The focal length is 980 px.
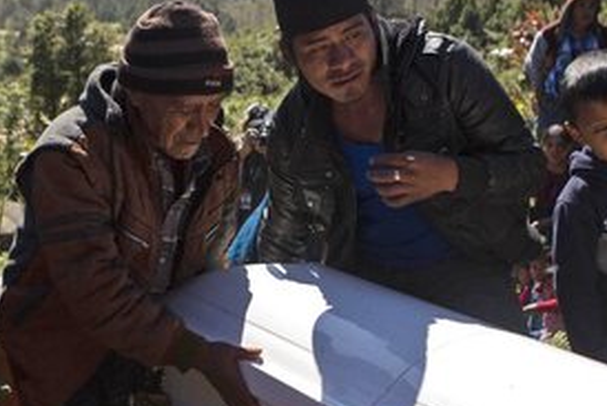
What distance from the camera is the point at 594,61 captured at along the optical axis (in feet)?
10.0

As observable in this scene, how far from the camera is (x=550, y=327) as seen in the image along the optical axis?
475 centimetres

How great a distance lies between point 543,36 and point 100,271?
613 cm

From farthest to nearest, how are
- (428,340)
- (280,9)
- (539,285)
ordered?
(539,285), (280,9), (428,340)

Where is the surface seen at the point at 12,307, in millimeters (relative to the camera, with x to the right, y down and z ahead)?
(-736, 264, 2402)

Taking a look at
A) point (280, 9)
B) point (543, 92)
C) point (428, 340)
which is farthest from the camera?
point (543, 92)

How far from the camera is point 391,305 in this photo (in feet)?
7.80

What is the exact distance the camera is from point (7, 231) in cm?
837

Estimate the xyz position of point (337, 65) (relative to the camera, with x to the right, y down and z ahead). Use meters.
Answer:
(0.09, -0.36, 2.60)

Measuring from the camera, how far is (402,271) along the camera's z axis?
2.89 meters

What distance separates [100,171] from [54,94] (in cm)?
1172

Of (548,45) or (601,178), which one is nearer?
(601,178)

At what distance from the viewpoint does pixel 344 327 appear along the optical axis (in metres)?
2.25

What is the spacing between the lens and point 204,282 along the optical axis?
2.60 metres

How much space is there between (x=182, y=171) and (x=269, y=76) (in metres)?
23.3

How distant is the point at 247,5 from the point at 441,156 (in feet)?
238

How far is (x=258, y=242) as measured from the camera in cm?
313

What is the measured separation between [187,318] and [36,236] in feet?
1.42

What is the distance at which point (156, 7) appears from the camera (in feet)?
7.51

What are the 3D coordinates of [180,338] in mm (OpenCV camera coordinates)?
(-287, 315, 2259)

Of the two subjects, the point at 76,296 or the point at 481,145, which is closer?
the point at 76,296

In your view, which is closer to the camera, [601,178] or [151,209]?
[151,209]

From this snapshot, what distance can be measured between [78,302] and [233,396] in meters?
0.42
